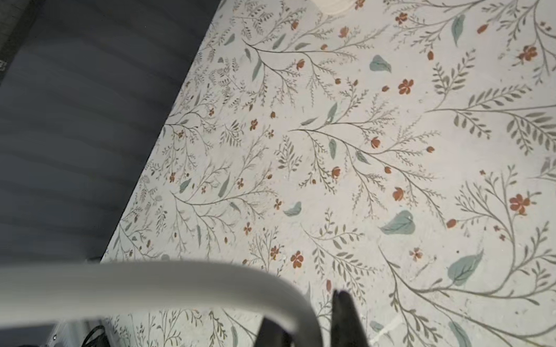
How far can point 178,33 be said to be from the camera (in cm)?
75.0

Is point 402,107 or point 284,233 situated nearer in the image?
point 402,107

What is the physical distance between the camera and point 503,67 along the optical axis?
26.5 cm

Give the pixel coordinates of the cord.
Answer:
(153, 282)

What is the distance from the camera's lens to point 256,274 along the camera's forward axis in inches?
2.64

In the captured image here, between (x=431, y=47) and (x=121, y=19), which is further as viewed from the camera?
(x=121, y=19)

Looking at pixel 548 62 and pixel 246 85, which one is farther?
pixel 246 85

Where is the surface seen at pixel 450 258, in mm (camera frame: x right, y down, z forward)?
(133, 59, 271)

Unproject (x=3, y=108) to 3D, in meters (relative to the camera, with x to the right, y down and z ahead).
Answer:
(-0.457, -0.108, 0.639)

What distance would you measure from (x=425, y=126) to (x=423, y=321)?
14.8 cm

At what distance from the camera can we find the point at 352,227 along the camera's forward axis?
34.4cm

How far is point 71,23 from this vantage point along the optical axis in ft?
2.119

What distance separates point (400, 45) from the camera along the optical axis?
0.348m

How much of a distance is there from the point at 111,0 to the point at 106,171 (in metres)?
0.314

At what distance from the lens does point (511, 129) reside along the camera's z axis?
0.253 metres

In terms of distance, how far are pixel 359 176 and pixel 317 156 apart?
0.064 m

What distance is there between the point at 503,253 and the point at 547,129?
0.089 m

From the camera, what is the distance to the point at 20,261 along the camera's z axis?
735mm
